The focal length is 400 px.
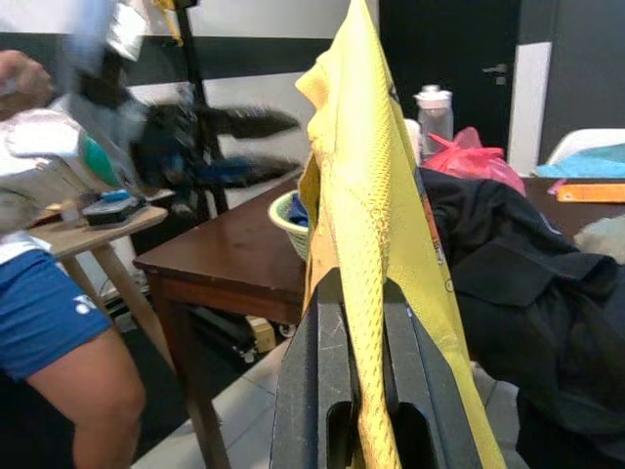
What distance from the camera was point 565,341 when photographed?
0.409m

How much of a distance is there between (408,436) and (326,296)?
0.030m

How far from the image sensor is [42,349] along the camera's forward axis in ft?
2.026

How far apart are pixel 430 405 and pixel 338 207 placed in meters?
0.046

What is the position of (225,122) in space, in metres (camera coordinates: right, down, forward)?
(-0.064, -0.076, 0.286)

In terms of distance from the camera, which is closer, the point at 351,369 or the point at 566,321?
the point at 351,369

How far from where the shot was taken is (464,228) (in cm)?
52.5

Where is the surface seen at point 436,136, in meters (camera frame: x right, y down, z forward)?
(0.277, -0.202, 0.880)

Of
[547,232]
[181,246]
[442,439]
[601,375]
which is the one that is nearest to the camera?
[442,439]

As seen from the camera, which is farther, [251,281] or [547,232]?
[251,281]

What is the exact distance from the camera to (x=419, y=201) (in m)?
0.143

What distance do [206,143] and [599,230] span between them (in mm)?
540

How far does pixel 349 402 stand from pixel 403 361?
0.013m

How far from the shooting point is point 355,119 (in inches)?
4.39

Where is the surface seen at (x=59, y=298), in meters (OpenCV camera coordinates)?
(-0.424, 0.121, 0.645)

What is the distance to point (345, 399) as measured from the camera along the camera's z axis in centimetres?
6.4

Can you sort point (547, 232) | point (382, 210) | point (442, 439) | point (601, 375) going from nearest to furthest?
1. point (442, 439)
2. point (382, 210)
3. point (601, 375)
4. point (547, 232)

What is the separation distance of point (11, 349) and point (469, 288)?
688 mm

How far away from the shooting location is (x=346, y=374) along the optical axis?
6.8 cm

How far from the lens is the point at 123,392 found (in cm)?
67.6

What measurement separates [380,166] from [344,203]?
0.57 inches

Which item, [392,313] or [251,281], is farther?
[251,281]

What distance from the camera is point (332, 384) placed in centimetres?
6.6
